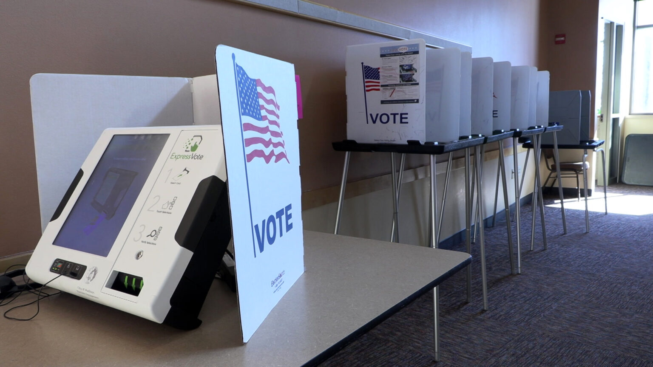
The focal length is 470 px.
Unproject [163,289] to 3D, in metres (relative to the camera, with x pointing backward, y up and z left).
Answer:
(-0.66, -0.15, 0.23)

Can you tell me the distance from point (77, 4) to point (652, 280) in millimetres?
3221

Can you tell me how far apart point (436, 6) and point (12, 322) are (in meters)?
3.07

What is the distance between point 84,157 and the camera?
3.14ft

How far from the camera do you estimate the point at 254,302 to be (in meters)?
0.67

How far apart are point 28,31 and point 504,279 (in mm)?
2680

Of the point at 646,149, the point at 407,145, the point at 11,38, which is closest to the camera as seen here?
the point at 11,38

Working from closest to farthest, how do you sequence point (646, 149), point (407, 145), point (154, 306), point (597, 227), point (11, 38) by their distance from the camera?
1. point (154, 306)
2. point (11, 38)
3. point (407, 145)
4. point (597, 227)
5. point (646, 149)

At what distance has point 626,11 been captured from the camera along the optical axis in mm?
5812

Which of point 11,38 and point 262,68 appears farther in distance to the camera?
point 11,38

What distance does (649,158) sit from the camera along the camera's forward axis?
5.83 m

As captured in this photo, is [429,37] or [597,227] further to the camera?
[597,227]

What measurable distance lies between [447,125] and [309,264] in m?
1.29

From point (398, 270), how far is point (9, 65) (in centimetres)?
111

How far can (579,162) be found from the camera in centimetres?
495

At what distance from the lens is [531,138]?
4238 mm

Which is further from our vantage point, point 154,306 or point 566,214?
point 566,214

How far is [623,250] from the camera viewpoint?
3.40 m

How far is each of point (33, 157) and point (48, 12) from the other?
15.7 inches

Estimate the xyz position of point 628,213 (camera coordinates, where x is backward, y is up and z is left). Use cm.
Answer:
(-454, -29, -294)

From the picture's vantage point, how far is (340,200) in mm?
2213

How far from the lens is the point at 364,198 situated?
2627 millimetres

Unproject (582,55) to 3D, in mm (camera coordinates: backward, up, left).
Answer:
(-5270, 1444, -2894)
